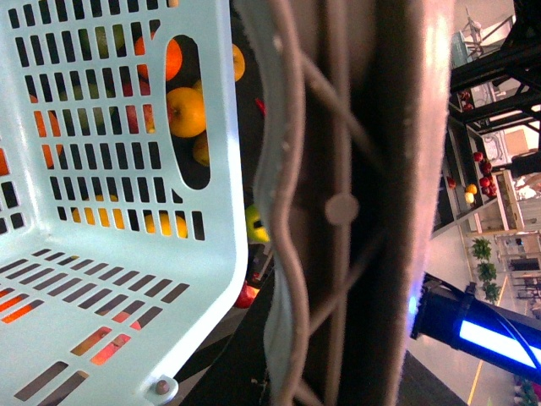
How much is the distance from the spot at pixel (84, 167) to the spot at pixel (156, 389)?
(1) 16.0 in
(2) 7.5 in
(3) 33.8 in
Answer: 2
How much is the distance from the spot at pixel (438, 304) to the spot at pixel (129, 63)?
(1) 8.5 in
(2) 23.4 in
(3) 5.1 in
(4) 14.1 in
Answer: 4
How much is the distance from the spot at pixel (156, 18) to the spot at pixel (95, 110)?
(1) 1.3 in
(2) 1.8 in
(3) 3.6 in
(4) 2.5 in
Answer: 3
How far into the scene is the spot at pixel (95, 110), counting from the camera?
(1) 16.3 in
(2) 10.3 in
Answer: 2
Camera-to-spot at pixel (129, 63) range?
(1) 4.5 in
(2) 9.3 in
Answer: 2
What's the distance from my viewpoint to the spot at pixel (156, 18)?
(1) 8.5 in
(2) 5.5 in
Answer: 1
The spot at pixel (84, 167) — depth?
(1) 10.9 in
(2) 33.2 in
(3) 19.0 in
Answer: 1
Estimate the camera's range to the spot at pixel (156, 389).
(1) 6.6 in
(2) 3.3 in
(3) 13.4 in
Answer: 1
